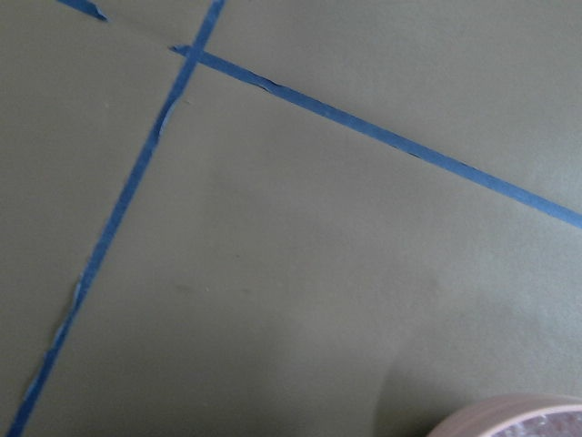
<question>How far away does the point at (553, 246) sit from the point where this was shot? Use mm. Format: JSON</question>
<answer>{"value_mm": 332}</answer>
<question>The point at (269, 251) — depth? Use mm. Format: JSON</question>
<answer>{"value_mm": 329}</answer>
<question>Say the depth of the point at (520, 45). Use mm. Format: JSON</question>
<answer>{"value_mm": 336}</answer>
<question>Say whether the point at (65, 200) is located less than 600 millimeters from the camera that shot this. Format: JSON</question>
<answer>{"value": true}</answer>
